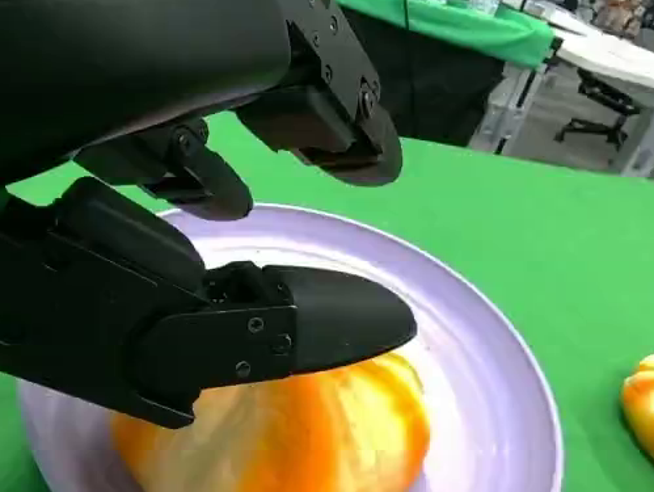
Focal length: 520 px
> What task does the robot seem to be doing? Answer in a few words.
picking up or placing bread
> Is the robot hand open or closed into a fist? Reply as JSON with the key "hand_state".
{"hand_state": "open"}
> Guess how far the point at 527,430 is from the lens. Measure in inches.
7.9 inches.
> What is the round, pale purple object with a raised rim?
a plate
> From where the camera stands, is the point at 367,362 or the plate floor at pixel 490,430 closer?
The point at 367,362.
